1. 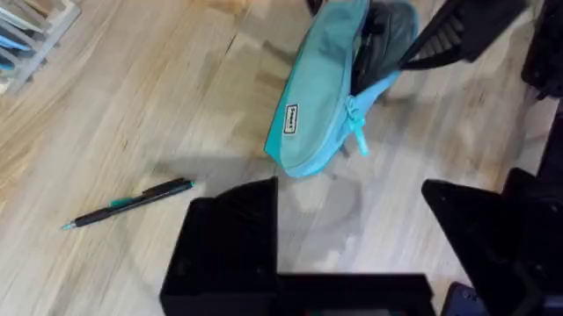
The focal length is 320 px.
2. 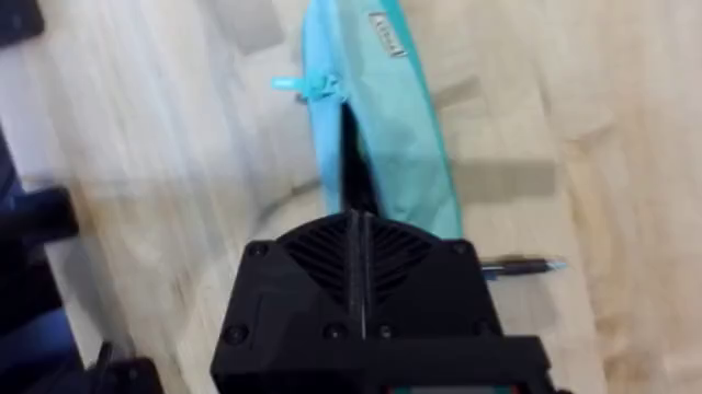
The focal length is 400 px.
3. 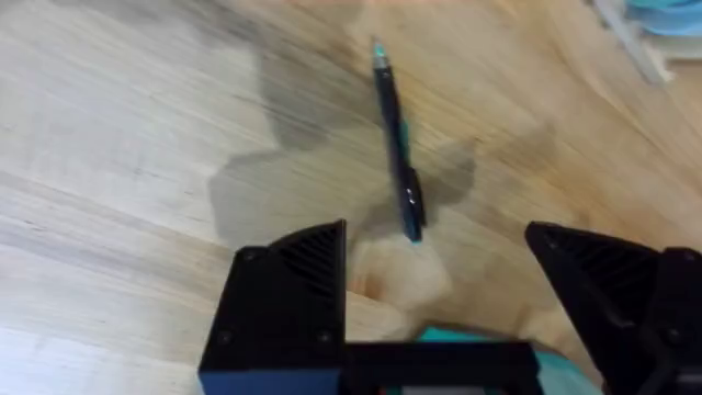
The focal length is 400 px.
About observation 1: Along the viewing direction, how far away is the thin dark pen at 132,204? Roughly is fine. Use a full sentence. The thin dark pen at 132,204 sits 0.36 m from the camera.
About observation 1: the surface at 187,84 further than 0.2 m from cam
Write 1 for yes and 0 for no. 1
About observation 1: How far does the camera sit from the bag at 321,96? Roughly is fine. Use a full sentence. The bag at 321,96 sits 0.33 m from the camera.
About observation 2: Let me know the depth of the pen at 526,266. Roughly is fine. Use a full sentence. From where the picture was taken, the pen at 526,266 is about 0.32 m away.
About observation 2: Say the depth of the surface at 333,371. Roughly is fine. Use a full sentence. The surface at 333,371 lies at roughly 0.10 m from the camera.
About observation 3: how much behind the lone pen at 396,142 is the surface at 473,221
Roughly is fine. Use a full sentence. The front-to-back separation from the lone pen at 396,142 back to the surface at 473,221 is 0.05 m.
